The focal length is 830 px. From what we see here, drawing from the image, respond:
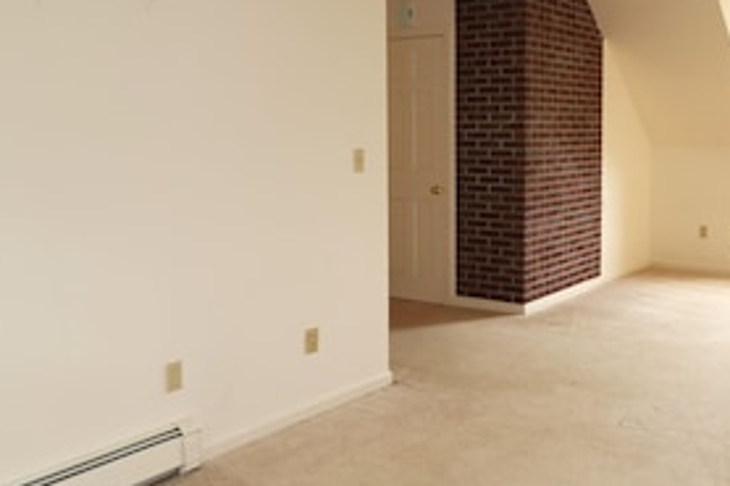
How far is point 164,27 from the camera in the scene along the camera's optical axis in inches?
123

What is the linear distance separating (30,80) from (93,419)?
1160mm

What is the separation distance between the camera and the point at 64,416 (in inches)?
119

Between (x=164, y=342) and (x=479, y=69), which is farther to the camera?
(x=479, y=69)

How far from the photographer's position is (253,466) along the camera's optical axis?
3.37m

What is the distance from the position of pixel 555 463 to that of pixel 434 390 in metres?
1.02

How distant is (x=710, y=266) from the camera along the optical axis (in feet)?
22.4

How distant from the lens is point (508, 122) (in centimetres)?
538

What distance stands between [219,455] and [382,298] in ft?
3.70

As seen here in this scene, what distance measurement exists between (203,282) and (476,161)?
271cm

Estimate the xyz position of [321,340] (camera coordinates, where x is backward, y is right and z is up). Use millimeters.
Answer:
(-3895, -172, -431)

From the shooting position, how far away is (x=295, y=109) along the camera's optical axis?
3.64m

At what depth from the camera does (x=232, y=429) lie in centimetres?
355

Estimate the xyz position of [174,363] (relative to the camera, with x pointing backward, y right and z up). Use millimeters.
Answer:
(-3325, -686, -442)

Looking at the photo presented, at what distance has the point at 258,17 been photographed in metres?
3.44

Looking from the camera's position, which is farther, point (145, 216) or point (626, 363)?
point (626, 363)

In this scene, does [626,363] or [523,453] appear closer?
[523,453]

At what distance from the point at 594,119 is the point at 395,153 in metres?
1.57

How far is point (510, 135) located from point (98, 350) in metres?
3.15

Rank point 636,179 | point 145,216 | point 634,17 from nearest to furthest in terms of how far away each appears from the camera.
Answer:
1. point 145,216
2. point 634,17
3. point 636,179

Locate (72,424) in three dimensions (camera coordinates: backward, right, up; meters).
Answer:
(-3.04, -0.95, -0.59)

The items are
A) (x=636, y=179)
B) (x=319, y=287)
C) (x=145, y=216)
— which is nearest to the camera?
(x=145, y=216)

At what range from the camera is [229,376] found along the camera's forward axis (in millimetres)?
3527
